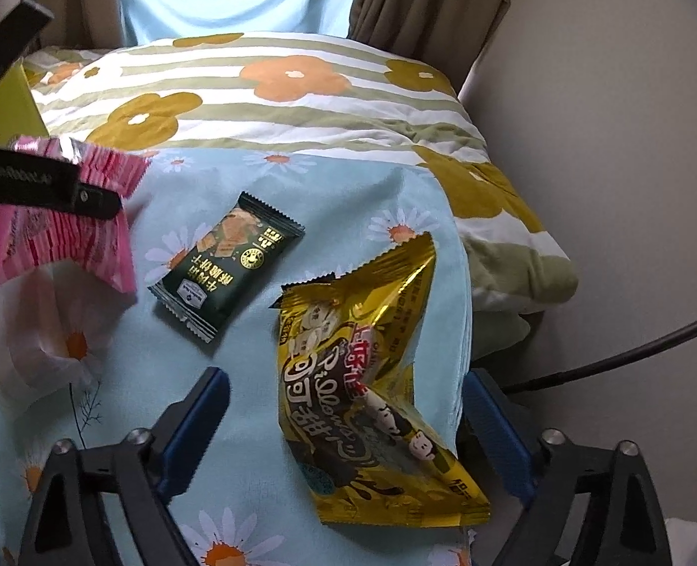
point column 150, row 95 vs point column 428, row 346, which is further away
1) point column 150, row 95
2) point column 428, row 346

1

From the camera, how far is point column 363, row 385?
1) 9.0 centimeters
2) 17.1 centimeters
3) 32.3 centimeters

1

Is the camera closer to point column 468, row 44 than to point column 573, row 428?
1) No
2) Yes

1

